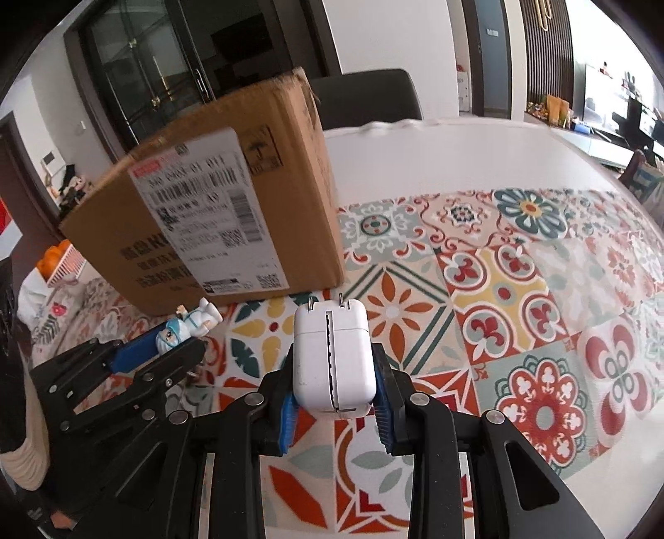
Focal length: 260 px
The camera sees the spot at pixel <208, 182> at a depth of 12 centimetres.
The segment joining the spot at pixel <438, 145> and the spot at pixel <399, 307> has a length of 31 centimetres.
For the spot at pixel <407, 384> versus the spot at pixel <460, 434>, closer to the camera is the spot at pixel <460, 434>.
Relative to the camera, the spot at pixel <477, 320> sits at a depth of 16 centimetres.
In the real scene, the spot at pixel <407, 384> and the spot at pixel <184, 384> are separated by 18 centimetres, point to point.
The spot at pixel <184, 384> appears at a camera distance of 18 centimetres.
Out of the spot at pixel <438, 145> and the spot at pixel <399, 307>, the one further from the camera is the spot at pixel <438, 145>.
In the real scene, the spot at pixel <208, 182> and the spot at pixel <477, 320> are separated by 19 centimetres, point to point.
